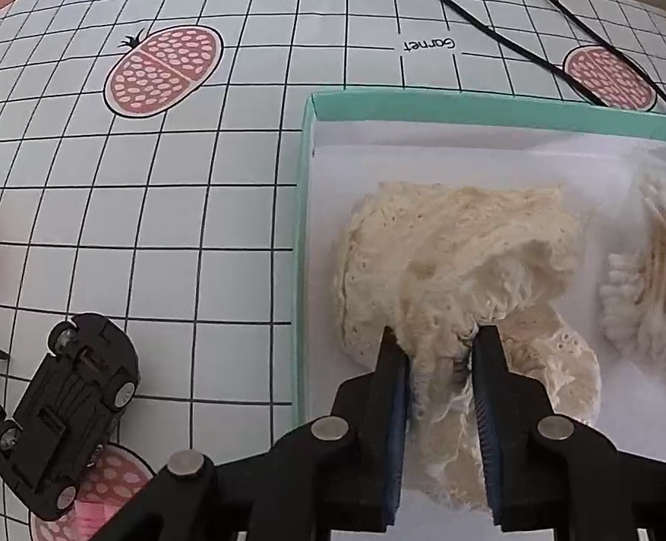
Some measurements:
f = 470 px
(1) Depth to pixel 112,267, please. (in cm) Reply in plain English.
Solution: Pixel 112,267 appears at a camera distance of 17.9 centimeters.
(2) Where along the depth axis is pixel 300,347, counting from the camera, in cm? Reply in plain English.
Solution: Relative to the camera, pixel 300,347 sits at a depth of 14.3 centimeters.
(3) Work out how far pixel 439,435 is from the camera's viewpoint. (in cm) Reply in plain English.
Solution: From the viewpoint of this photo, pixel 439,435 is 12.0 centimeters away.
